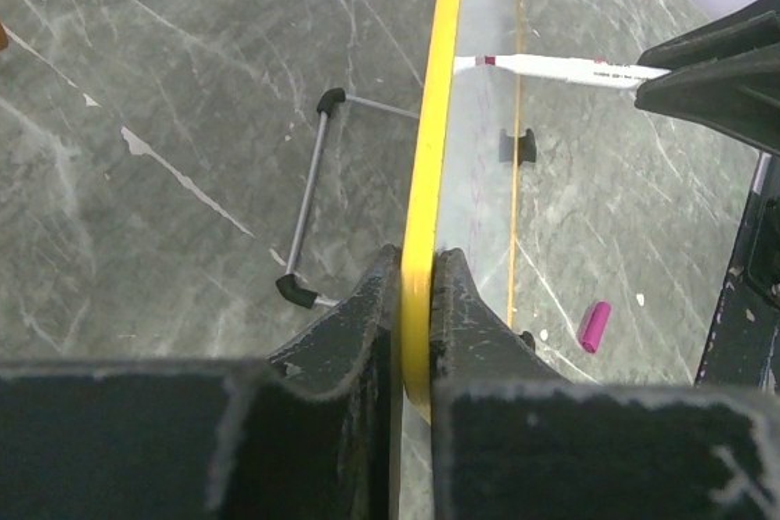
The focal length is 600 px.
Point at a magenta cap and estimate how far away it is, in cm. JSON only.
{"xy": [597, 321], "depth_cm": 45.4}
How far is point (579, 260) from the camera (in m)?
0.478
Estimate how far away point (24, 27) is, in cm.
35.1
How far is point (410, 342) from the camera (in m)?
0.104
